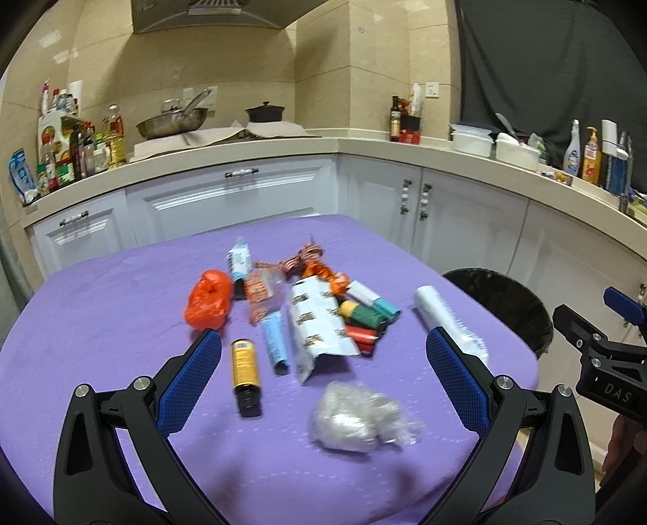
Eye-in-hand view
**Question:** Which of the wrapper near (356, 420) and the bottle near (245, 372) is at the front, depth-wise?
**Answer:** wrapper

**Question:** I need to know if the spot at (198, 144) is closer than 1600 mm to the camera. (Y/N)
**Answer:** Y.

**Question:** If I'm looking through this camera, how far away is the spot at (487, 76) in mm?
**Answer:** 782

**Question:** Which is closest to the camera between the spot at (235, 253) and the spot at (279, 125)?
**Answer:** spot at (235, 253)

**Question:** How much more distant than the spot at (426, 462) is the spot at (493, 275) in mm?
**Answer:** 358

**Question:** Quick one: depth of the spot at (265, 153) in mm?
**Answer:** 780

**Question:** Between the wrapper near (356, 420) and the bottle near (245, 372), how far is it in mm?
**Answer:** 97

